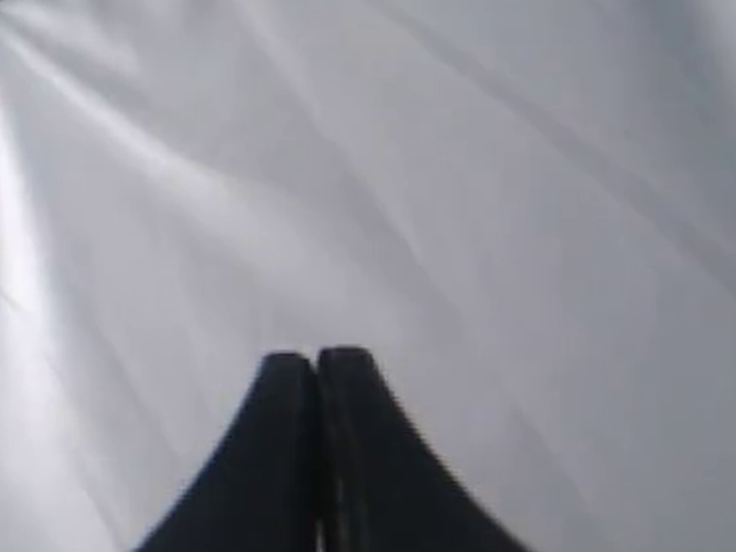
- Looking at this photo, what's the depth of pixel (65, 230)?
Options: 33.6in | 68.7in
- 33.6in
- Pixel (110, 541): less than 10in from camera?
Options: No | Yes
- No
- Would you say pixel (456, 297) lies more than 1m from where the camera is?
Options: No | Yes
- No
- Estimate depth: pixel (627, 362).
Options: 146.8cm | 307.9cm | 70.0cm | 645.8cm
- 70.0cm
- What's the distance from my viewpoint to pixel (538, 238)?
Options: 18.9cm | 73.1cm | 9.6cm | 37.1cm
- 73.1cm
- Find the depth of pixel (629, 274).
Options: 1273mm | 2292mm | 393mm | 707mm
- 707mm
